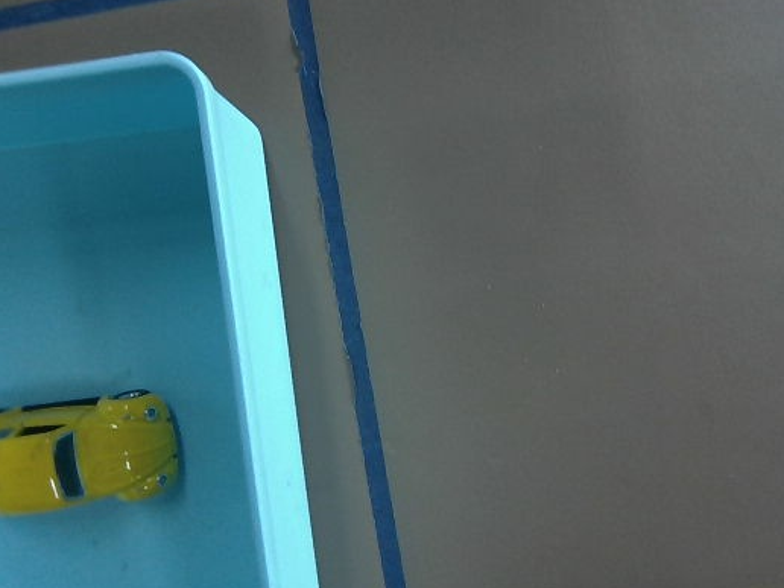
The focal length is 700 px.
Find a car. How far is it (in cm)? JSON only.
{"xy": [50, 456], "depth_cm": 31.2}
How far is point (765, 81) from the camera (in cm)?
32.2
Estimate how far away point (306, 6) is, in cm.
32.9
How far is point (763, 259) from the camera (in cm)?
32.8
